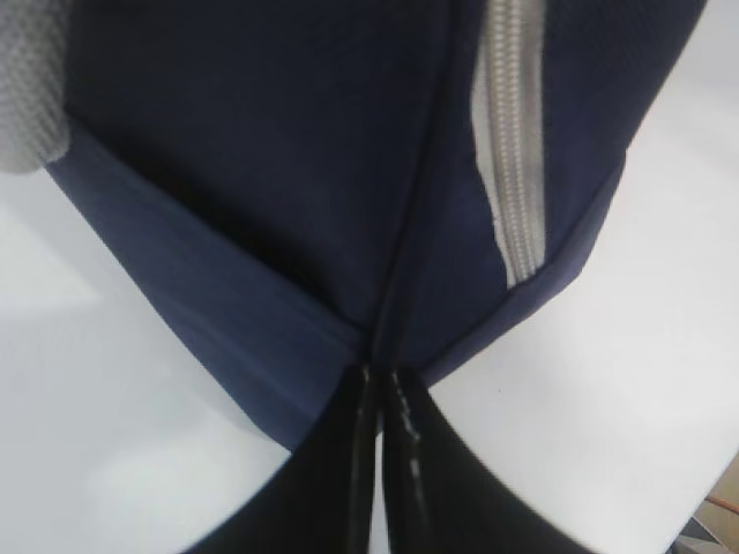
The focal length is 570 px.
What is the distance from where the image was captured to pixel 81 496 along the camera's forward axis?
0.230m

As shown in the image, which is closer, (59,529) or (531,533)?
(531,533)

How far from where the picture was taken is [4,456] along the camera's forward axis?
0.233m

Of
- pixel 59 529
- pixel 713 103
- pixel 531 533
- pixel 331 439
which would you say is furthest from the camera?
pixel 713 103

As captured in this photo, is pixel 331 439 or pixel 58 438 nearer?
pixel 331 439

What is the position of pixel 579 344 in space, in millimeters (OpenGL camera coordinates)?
(97, -40, -264)

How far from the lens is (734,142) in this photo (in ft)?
0.997

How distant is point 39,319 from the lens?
0.826 feet

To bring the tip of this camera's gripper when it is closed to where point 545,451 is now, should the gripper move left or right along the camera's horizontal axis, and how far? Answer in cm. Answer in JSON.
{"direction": "right", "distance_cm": 7.4}

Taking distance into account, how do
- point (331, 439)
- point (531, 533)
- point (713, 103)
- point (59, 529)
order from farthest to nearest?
point (713, 103), point (59, 529), point (331, 439), point (531, 533)

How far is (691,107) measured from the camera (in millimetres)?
310

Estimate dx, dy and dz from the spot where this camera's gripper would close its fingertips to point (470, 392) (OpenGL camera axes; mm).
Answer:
(43, -28, -133)

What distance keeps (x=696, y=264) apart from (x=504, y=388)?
0.117m

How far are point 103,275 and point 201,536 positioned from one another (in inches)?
4.75

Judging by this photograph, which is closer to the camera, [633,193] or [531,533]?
[531,533]

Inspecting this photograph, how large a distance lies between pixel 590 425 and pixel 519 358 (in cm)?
4.1

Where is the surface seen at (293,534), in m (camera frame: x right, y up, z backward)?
(-0.008, -0.030, -0.063)

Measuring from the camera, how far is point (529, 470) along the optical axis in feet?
0.805

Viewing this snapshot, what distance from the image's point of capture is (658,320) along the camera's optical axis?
27.0cm

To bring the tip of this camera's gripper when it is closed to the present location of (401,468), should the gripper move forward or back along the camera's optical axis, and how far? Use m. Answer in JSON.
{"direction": "back", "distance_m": 0.038}

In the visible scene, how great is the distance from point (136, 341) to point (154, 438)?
0.043 m

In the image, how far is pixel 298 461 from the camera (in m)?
0.081

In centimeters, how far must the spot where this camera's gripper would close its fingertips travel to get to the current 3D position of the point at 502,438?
14.8

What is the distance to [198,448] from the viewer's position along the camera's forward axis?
23.9cm

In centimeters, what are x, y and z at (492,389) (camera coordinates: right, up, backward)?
(5.5, -5.9, -25.5)

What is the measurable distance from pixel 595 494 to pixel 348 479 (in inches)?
8.15
